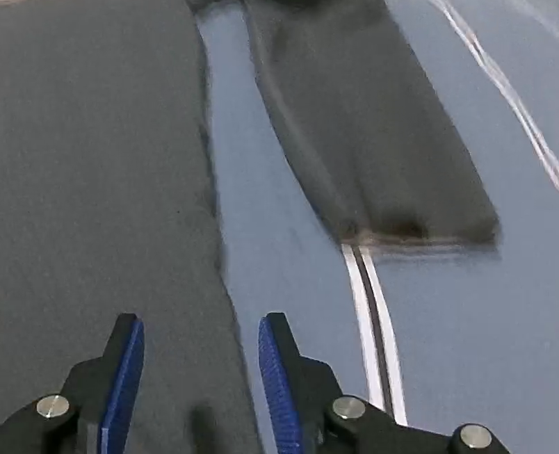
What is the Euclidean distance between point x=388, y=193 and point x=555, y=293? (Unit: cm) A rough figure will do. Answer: around 11 cm
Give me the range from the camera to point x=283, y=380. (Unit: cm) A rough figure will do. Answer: around 9 cm
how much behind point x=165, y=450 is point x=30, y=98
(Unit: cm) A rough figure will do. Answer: around 12 cm
